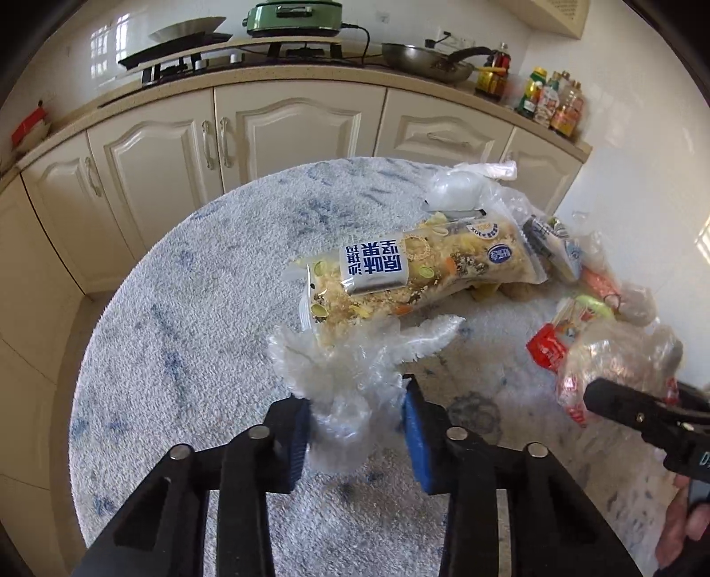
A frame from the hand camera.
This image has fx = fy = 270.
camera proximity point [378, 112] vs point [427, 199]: Point [427, 199].
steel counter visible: No.
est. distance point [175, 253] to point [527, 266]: 10.9 inches.
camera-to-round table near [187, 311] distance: 6.2 inches.
